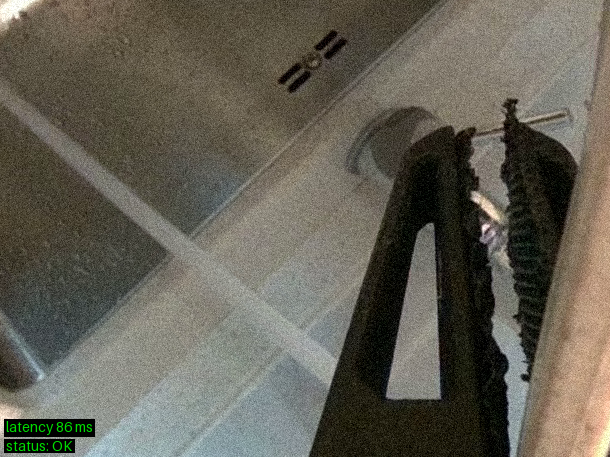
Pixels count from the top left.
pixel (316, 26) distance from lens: 52.0 cm
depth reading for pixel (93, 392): 49.5 cm
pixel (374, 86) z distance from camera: 50.3 cm
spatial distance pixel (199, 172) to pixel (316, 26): 12.2 cm
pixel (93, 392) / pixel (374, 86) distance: 25.0 cm
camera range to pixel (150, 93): 52.3 cm
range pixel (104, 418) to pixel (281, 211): 17.0 cm
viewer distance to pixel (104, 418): 52.5 cm
